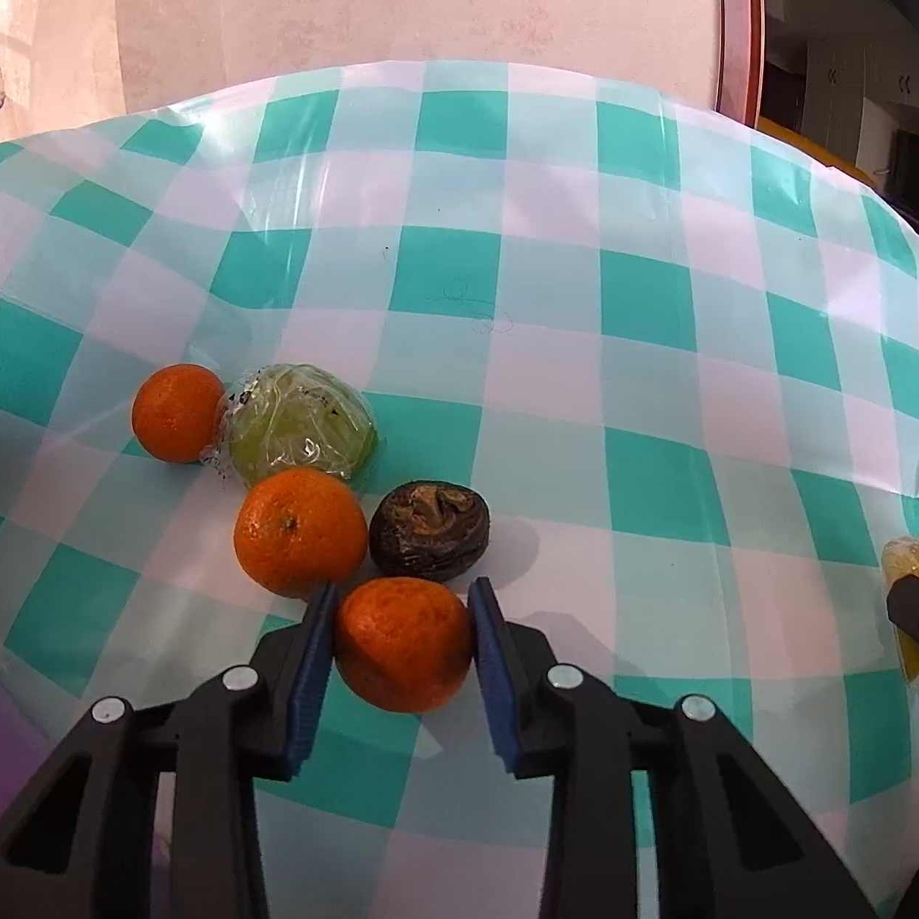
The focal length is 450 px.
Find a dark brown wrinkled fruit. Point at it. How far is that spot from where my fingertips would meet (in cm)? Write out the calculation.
Where the fingertips would meet: pixel (405, 600), depth ≈ 13.1 cm
Dark brown wrinkled fruit: pixel (428, 539), depth ≈ 13.8 cm
Ahead = object depth − fingertip depth = 13.8 − 13.1 = 0.7 cm
Right of the fingertips ≈ 0.7 cm
Down from the fingertips ≈ -1.7 cm
Total distance = √(ahead² + right² + down²) = √(0.7² + 0.7² + (-1.7)²) = 2.0 cm
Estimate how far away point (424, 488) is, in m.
0.147
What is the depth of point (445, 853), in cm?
9.2
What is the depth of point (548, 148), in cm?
21.3
